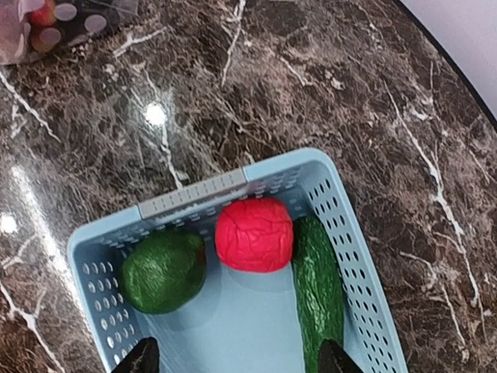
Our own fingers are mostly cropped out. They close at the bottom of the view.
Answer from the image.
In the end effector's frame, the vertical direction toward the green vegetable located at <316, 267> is down.
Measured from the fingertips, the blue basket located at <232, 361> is 217 millimeters away.
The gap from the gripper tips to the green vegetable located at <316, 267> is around 183 millimeters.
